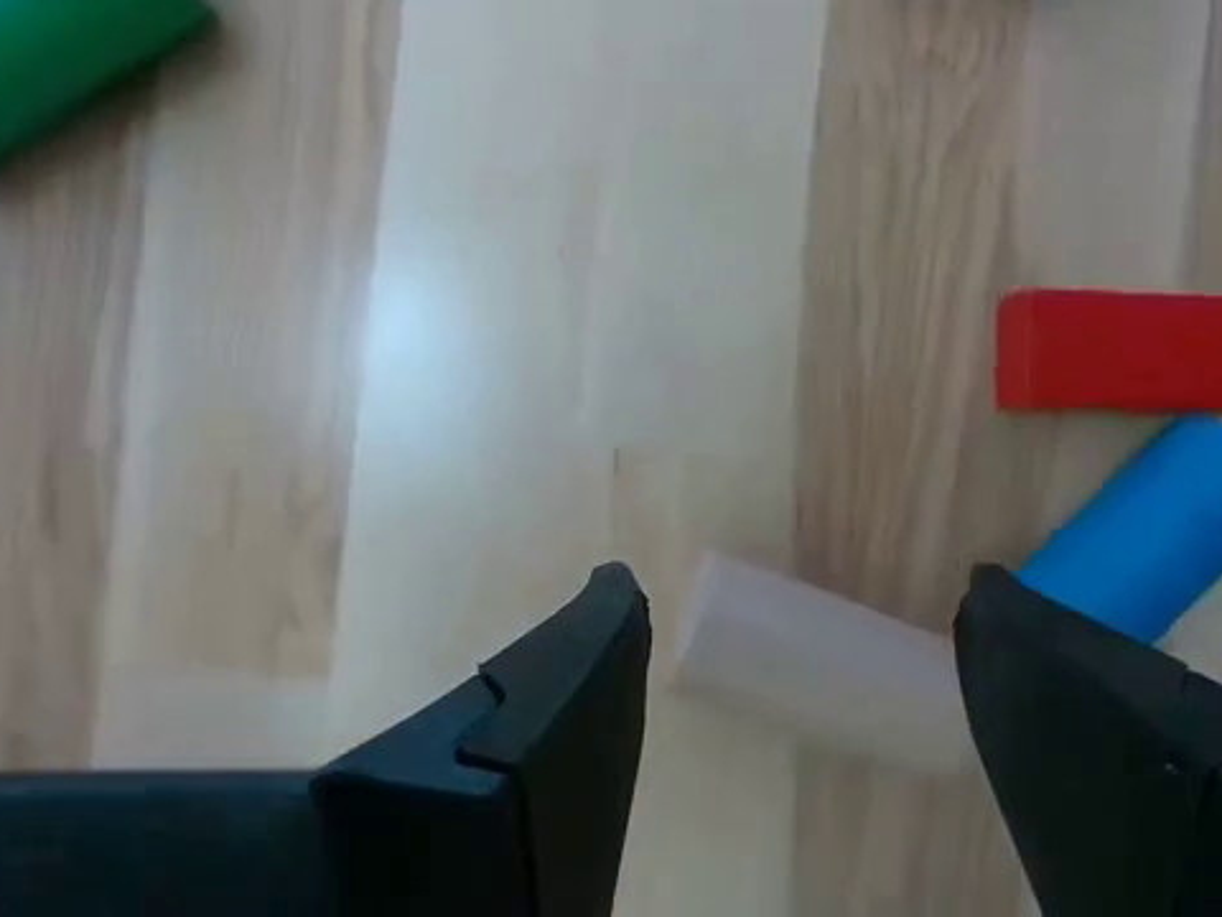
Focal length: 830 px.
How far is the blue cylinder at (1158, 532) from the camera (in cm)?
16.4
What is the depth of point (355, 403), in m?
0.167
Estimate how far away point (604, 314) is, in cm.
17.3
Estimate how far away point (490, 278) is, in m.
0.170
